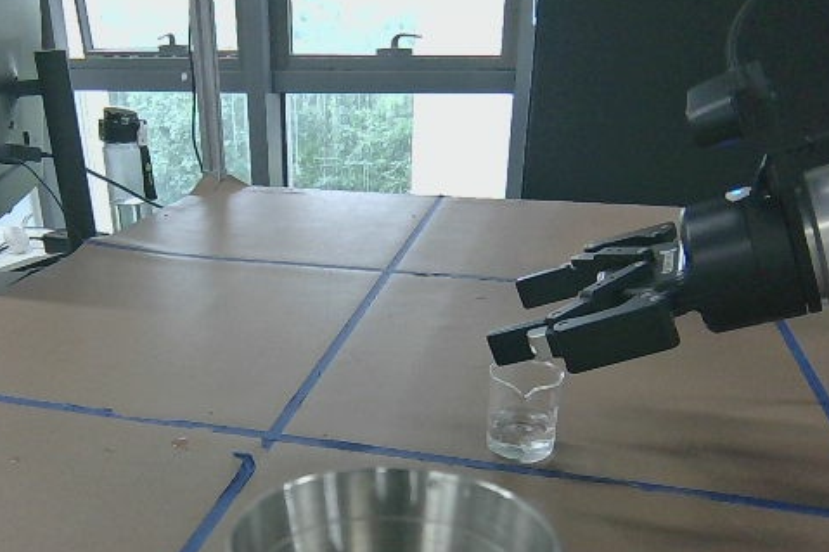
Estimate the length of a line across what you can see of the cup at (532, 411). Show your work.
Real size ≈ 4.4 cm
Opposite edges: (489, 408), (556, 413)
Size in the image = sqrt((556 - 489)^2 + (413 - 408)^2) = 67 px
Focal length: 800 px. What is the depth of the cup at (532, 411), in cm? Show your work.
Distance from the camera = focal length * real size / size in the image = 800 * 4.4 / 67 = 52.5 cm
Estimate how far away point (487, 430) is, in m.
0.590
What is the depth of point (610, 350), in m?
0.441
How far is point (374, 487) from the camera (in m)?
0.223
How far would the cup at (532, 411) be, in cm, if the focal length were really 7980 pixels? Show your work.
Distance from the camera = focal length * real size / size in the image = 7980 * 4.4 / 67 = 524.1 cm
